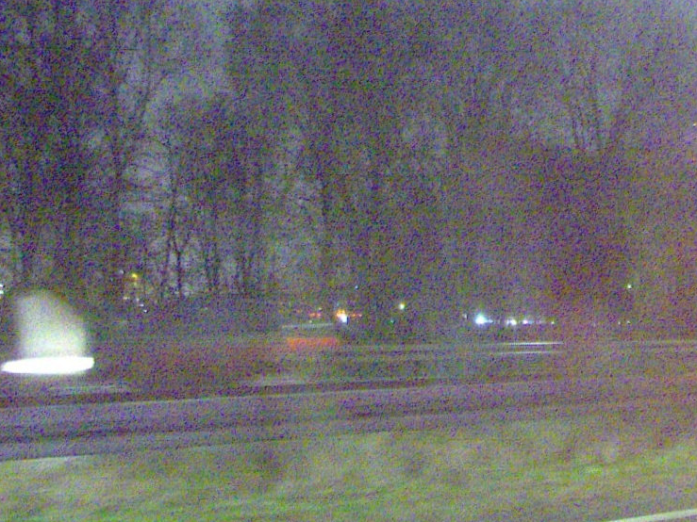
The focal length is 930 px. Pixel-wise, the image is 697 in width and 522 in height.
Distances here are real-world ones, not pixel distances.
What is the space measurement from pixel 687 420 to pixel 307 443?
12.4 feet

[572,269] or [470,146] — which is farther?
[572,269]

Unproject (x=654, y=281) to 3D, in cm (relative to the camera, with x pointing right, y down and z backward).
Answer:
(900, 56, -2696)

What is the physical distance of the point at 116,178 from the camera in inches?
1131

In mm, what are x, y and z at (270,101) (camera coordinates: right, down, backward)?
(-1919, -3810, -23373)

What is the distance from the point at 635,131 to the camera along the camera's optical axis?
26.9m

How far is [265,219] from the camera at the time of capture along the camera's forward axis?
24970mm

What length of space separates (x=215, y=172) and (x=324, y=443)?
1703cm

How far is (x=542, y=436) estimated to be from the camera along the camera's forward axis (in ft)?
24.8

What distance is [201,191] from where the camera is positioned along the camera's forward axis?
26.4m

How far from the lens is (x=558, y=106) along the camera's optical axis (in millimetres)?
25762

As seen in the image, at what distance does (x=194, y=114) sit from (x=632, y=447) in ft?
151

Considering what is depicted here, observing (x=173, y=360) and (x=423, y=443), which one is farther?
(x=173, y=360)

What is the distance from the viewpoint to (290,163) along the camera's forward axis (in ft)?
82.7

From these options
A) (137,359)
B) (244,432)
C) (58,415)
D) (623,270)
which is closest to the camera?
(58,415)

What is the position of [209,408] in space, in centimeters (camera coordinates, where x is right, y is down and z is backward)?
(-92, 95, -623)

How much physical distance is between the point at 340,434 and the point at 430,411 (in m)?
0.70

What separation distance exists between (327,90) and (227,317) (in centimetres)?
1298

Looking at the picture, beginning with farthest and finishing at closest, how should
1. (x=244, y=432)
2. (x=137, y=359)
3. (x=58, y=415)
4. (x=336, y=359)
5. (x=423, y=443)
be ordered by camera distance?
(x=336, y=359) → (x=137, y=359) → (x=423, y=443) → (x=244, y=432) → (x=58, y=415)

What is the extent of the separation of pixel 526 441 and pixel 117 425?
3.33m

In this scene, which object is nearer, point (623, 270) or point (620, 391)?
point (620, 391)

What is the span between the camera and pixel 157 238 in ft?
90.3

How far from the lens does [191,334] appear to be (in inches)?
520
